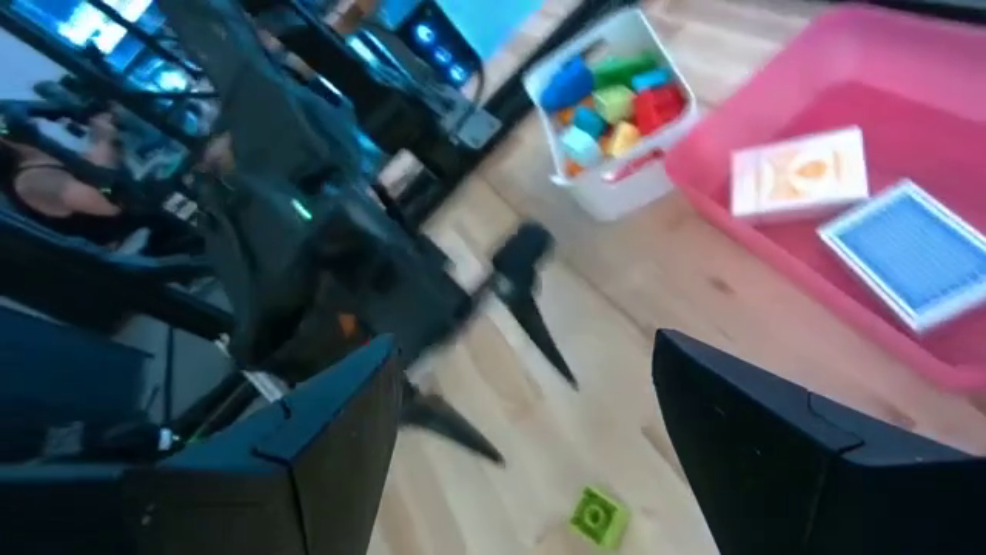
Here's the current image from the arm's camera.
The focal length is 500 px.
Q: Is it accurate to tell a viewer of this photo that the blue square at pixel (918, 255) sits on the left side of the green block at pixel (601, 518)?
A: No
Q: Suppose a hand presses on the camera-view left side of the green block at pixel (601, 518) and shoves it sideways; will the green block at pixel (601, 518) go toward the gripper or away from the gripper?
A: Away from the gripper
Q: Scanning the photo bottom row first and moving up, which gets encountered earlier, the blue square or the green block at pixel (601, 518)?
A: The green block
